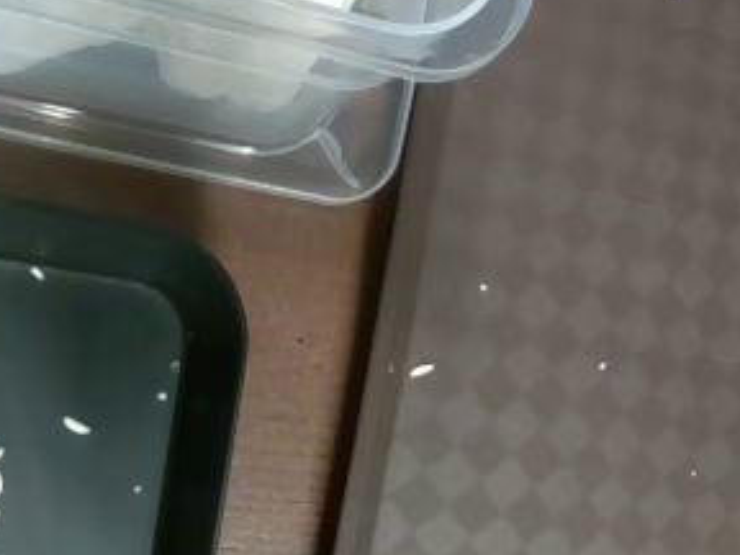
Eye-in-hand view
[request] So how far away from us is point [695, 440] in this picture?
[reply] 26.5 centimetres.
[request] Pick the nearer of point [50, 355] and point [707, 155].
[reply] Point [50, 355].
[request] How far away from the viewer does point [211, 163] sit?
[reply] 22.4 centimetres.
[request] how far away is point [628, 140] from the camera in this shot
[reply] 26.7 centimetres.
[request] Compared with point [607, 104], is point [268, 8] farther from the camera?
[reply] No.
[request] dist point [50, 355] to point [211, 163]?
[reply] 6.6 centimetres.
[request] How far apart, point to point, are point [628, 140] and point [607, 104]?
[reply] 1.3 centimetres.
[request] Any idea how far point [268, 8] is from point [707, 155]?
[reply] 18.9 centimetres.
